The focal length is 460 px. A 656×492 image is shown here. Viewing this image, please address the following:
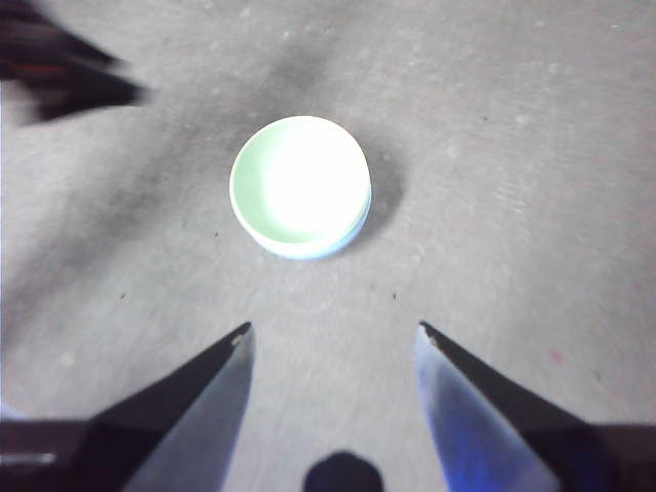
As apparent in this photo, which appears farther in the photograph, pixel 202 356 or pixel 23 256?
pixel 23 256

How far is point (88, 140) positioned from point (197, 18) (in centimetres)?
23.1

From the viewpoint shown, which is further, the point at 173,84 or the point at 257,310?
the point at 173,84

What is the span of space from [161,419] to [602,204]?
1.678ft

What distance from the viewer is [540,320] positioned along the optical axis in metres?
0.448

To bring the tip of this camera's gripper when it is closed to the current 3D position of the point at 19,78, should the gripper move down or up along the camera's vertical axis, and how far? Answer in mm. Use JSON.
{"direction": "up", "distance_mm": 148}

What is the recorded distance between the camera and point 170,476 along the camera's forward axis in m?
0.079

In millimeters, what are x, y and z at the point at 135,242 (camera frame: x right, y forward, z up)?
(-231, 536, 2)

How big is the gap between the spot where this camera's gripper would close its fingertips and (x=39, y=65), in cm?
33.4

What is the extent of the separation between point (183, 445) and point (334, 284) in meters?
0.406

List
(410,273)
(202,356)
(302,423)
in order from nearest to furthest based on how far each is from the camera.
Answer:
(202,356) → (302,423) → (410,273)

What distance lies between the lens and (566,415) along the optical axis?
8.3 cm

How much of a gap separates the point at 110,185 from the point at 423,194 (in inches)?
14.95

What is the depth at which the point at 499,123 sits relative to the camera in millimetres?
533

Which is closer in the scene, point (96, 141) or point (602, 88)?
point (602, 88)

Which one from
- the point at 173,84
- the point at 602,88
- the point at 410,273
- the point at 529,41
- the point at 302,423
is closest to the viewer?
the point at 302,423

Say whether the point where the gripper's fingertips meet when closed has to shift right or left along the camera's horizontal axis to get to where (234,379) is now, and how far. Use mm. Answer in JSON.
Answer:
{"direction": "left", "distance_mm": 25}

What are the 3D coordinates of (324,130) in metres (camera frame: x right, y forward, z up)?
(-0.012, 0.477, 0.118)

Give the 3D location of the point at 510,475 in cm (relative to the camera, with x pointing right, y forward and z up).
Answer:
(3.0, 7.9, -3.9)

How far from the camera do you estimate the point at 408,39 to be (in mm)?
598

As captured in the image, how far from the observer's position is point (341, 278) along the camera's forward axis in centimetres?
49.0

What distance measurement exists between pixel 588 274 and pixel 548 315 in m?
0.059

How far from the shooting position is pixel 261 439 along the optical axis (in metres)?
0.440

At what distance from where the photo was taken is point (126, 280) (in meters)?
0.519

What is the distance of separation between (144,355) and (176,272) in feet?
0.306

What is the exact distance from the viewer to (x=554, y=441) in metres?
0.067

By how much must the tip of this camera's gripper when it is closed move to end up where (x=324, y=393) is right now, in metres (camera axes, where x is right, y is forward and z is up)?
(-0.012, 0.325, -0.115)
